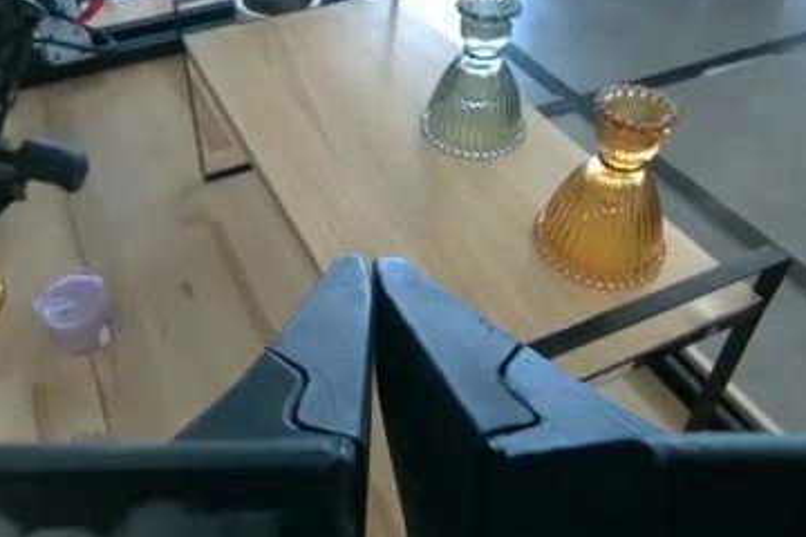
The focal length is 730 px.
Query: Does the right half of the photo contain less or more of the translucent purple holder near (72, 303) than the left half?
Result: Less
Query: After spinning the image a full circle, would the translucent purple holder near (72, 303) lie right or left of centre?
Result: Left
